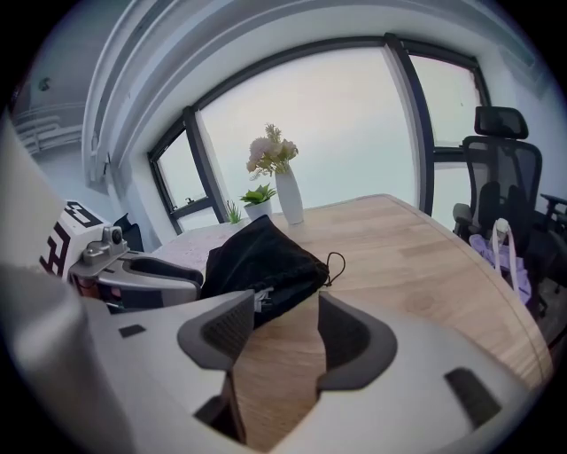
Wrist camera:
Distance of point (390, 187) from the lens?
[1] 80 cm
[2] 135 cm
1
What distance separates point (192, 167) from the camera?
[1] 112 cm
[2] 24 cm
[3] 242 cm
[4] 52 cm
1
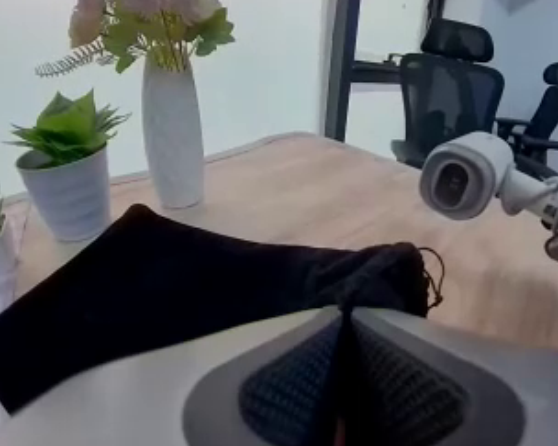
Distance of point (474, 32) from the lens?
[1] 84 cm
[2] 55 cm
1
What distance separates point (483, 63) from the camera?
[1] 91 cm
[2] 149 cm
1
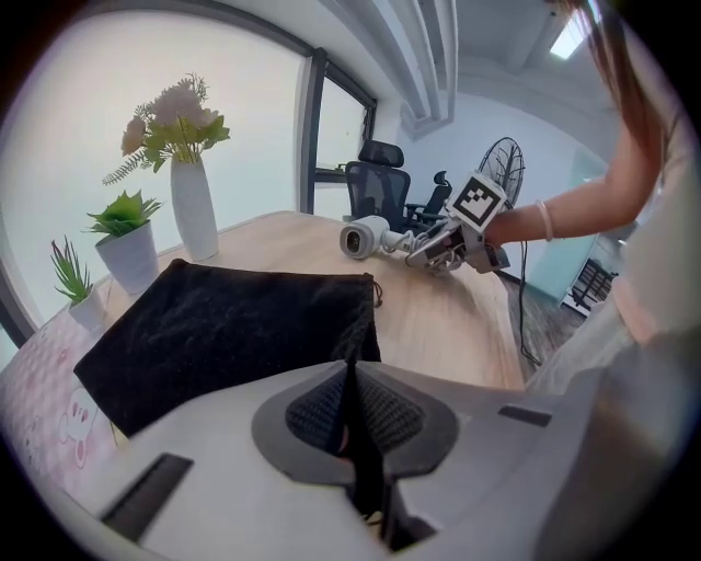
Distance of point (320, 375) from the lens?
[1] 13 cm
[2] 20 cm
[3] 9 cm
3
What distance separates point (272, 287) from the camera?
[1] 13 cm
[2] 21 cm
2
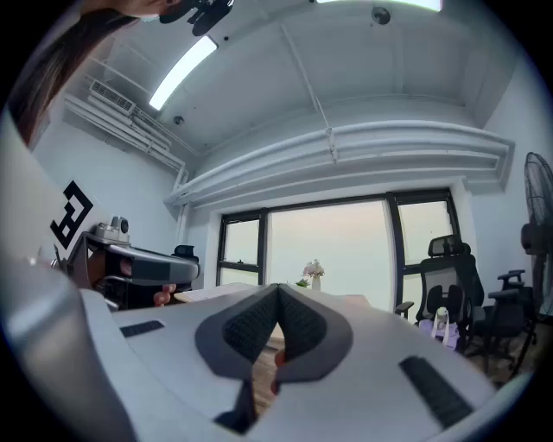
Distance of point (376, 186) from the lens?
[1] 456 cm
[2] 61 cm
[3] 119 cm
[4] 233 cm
3
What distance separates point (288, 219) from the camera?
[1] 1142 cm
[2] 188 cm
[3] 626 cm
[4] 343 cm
2
